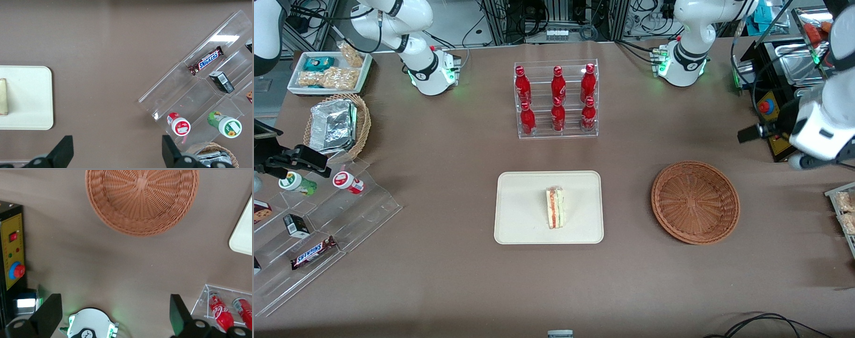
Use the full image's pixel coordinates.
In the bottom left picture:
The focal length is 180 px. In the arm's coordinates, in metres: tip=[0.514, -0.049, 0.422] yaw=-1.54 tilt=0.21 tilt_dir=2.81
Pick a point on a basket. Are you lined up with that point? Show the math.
Basket: pixel (142, 177)
Spot straight below the gripper: (136, 206)
Gap right in the image ≈ 0.017 m
Gap up in the image ≈ 0.080 m
Image right, in the arm's axes = (cos(yaw), sin(yaw)) = (cos(-1.54), sin(-1.54)) = (0.031, -1.000)
Image up, in the arm's axes = (-sin(yaw), cos(yaw)) = (1.000, 0.031)
Move = gap right × image right + gap up × image up = 0.017 × (0.031, -1.000) + 0.080 × (1.000, 0.031) = (0.081, -0.015) m
Target = tip + move = (0.514, -0.049) + (0.081, -0.015) = (0.595, -0.064) m
Length of the move = √(0.081² + (-0.015)²) = 0.082 m
Lined up (within 0.02 m)? 0.082 ≥ 0.02, so no
